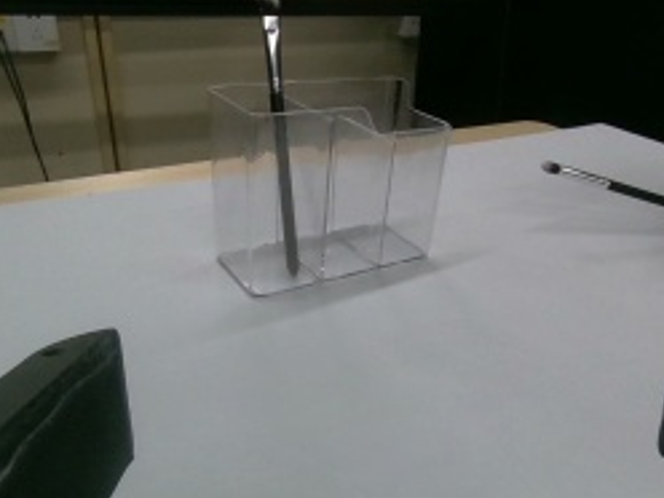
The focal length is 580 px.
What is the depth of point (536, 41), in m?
1.39
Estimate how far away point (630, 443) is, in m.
0.25
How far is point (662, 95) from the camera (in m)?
1.16
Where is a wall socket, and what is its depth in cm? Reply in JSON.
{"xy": [28, 30], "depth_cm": 122.4}
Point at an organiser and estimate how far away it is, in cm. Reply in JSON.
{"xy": [360, 145], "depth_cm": 30.3}
